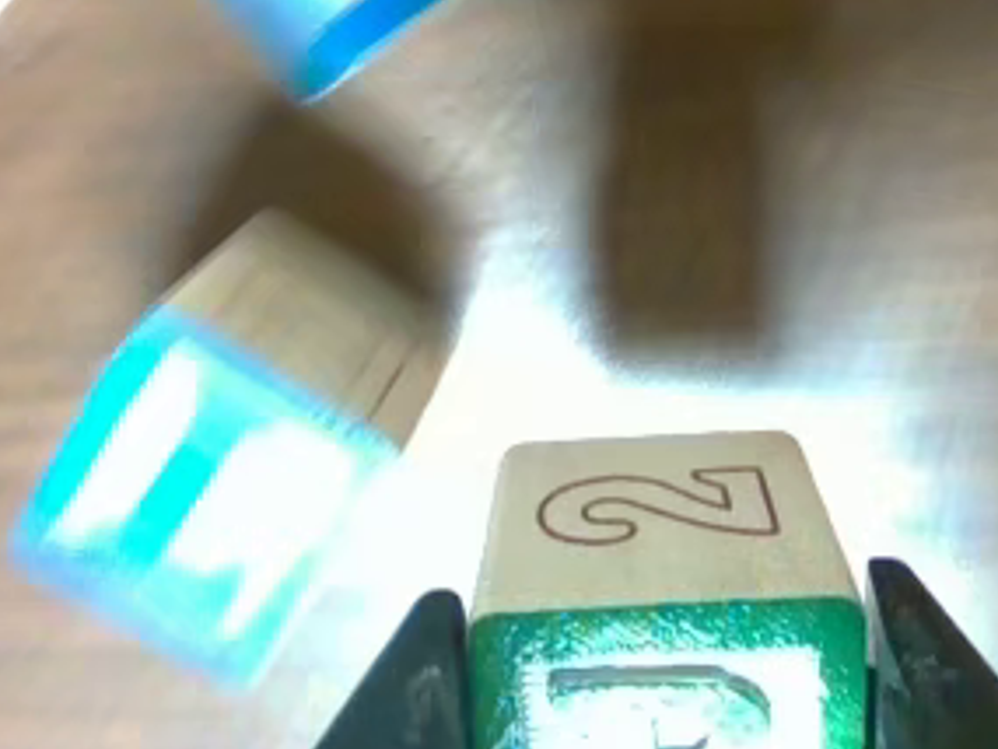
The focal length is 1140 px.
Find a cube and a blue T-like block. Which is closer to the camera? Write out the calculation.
Cube: pixel (670, 642), depth ≈ 8.4 cm
Blue T-like block: pixel (211, 467), depth ≈ 11.5 cm
Comparison: 8.4 < 11.5
Answer: cube
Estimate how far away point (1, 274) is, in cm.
14.4
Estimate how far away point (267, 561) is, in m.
0.119
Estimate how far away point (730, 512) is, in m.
0.099
